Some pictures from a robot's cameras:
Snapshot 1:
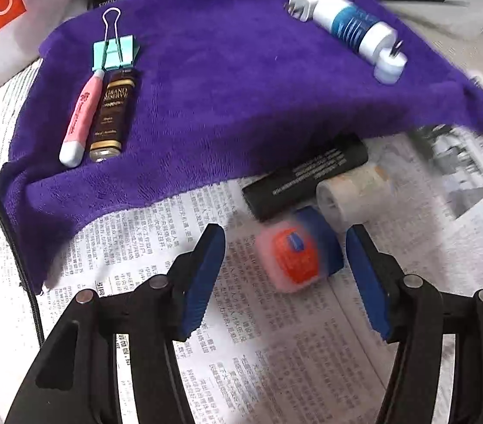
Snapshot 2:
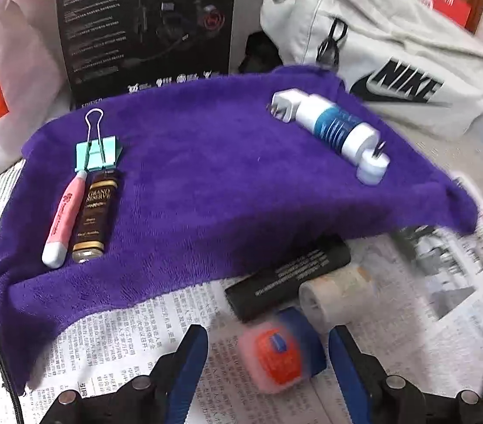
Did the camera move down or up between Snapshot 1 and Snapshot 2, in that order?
up
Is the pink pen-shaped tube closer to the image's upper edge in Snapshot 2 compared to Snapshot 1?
no
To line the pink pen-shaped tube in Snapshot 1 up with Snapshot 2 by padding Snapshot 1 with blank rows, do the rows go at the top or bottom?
top
